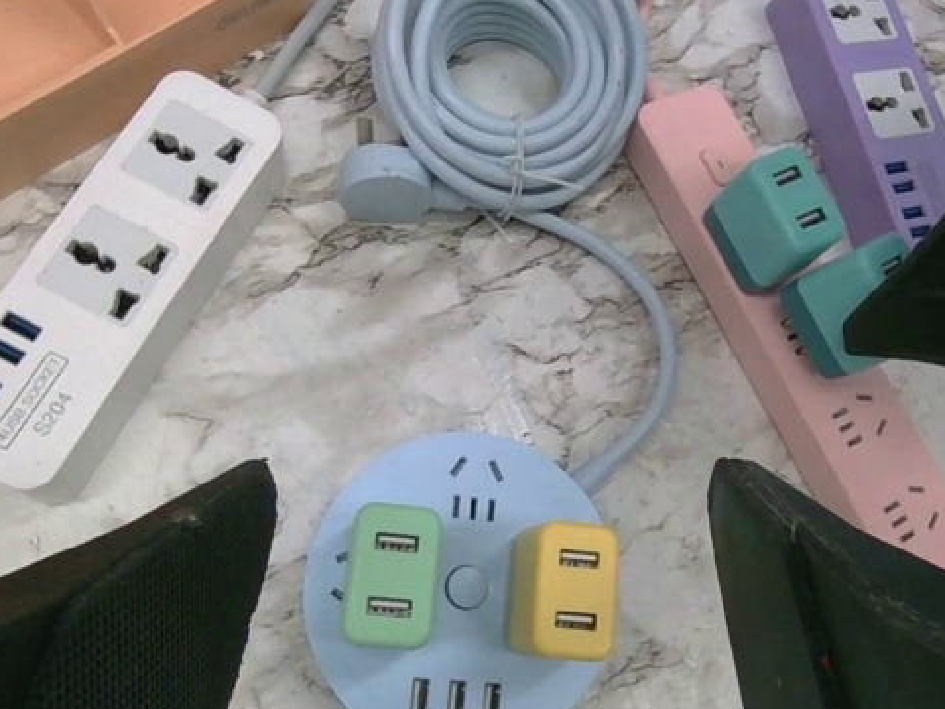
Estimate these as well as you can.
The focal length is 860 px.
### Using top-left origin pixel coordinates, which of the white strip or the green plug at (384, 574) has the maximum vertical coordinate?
the green plug

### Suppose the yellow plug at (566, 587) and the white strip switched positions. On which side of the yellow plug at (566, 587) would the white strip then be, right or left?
right

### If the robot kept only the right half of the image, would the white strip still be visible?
no

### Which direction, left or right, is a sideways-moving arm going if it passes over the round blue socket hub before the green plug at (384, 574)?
left

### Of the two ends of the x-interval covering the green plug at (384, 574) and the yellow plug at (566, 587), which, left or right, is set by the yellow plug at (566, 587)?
right

